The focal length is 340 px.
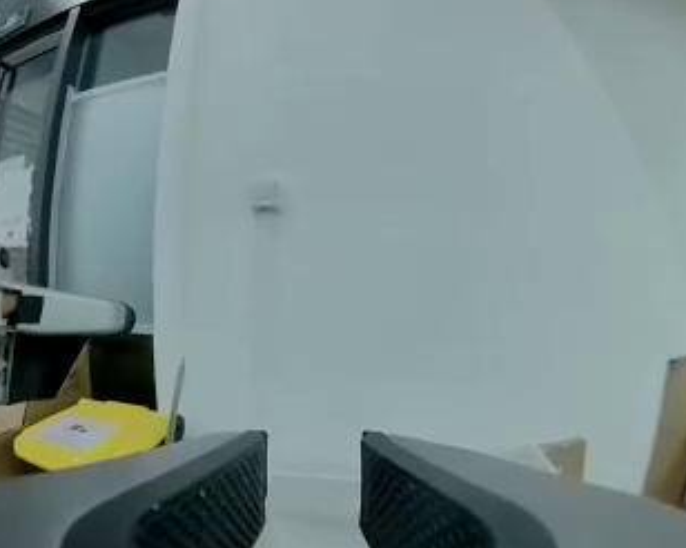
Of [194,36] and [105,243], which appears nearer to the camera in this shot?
[194,36]

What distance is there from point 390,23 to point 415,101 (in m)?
0.297

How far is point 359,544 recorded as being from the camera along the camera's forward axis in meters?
0.789

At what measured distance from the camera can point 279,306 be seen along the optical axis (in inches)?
38.20

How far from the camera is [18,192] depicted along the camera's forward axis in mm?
1385

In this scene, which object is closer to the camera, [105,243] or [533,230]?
[533,230]

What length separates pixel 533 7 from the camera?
2.976 feet

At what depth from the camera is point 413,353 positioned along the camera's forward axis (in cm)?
94.3

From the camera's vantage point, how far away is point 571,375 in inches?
35.84

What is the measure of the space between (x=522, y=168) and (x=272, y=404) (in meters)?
1.028

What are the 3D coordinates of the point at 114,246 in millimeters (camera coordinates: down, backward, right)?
(-132, -1368, -1071)

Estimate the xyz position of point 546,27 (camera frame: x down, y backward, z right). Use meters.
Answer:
(-0.823, -0.907, 0.708)

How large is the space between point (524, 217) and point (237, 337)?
3.033ft

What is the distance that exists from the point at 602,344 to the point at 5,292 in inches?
50.73

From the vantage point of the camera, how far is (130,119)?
1365 millimetres

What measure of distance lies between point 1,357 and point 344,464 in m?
0.977

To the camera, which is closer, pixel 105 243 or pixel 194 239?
pixel 194 239

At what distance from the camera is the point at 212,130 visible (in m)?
0.983

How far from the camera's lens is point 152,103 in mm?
1354

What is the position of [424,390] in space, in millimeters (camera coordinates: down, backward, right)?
(337, -939, 238)

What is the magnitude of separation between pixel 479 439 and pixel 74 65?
102.24 inches
